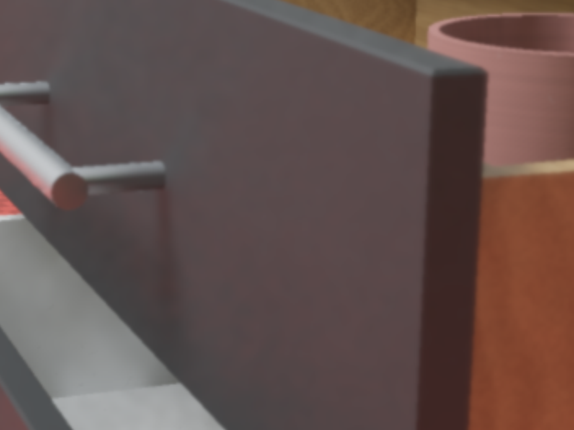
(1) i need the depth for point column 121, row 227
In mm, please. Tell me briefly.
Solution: 515 mm, roughly.
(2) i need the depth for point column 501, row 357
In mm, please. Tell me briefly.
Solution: 330 mm, roughly.
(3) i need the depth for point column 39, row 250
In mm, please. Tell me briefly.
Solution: 774 mm, roughly.
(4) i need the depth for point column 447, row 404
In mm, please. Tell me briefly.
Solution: 325 mm, roughly.
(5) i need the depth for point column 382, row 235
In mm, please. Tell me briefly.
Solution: 332 mm, roughly.
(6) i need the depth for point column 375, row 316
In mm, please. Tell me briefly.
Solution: 338 mm, roughly.
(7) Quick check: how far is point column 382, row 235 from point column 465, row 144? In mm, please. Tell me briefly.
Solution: My estimate is 30 mm.
